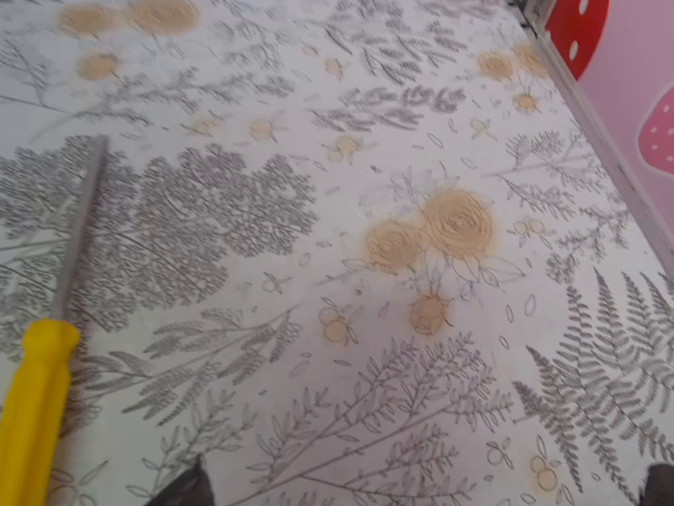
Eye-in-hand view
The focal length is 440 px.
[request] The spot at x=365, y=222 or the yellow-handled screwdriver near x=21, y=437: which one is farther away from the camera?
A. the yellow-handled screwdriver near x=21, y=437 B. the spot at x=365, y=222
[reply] B. the spot at x=365, y=222
